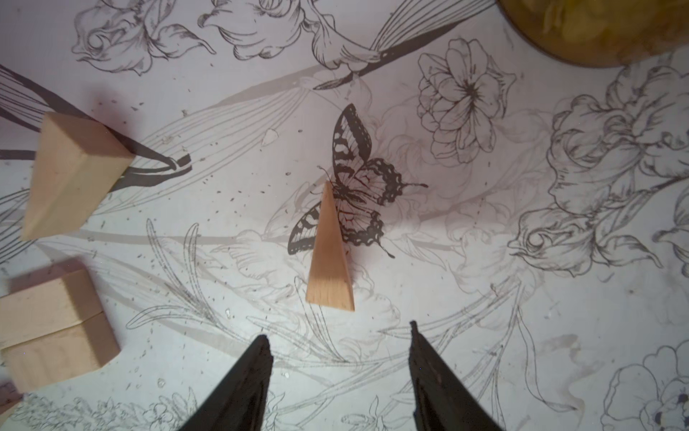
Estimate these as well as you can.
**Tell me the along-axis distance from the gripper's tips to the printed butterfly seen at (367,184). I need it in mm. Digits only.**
77

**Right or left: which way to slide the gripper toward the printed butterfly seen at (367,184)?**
right

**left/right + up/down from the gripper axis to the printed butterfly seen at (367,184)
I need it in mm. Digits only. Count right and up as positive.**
[16, 35]

